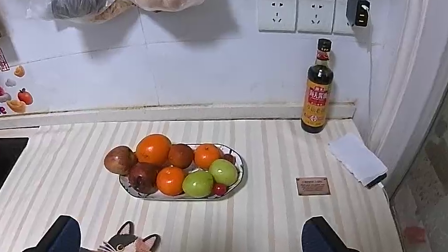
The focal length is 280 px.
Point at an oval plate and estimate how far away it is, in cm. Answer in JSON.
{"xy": [226, 149], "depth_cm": 64.8}
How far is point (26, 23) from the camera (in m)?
0.615
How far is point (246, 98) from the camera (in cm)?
72.9
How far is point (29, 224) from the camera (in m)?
0.575
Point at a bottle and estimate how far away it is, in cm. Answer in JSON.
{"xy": [320, 75], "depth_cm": 58.2}
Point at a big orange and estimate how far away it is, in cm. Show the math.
Position in the image: (152, 149)
Edge pixels: (137, 145), (169, 151)
Span in pixels = sqrt((169 - 137)^2 + (151 - 145)^2) = 33 px
Real span ≈ 7.2 cm
Depth = focal length * real span / span in pixels = 280 * 7.2 / 33 = 61.1 cm
